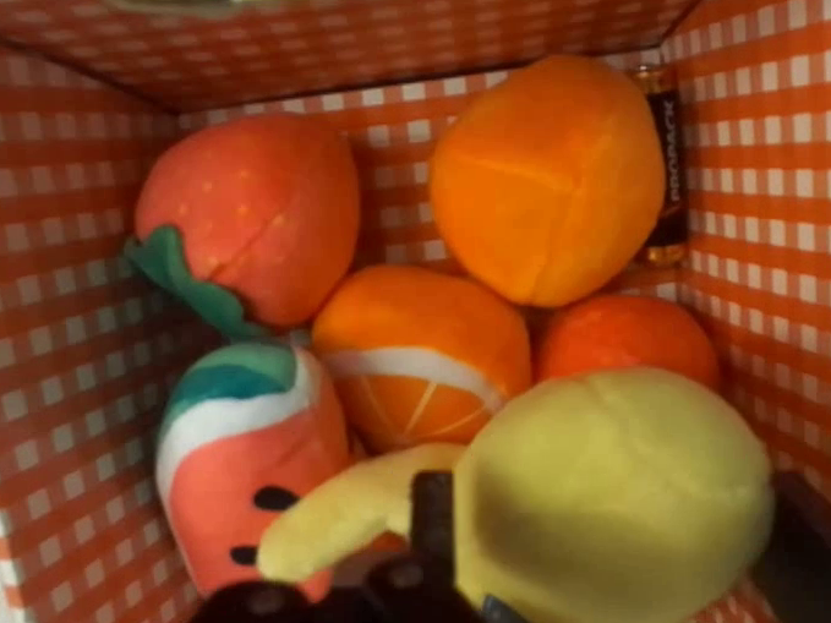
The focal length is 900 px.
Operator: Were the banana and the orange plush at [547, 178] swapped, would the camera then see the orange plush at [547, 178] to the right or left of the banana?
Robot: Left.
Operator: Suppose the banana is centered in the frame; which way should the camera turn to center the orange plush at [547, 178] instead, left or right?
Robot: Right.
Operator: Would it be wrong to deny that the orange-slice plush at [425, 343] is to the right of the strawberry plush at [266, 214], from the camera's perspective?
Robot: Yes.
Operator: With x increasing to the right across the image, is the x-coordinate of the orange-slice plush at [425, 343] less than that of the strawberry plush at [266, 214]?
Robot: No.
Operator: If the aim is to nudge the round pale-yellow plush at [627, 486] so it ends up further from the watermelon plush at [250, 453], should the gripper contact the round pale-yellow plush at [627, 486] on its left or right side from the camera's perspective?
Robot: Left.
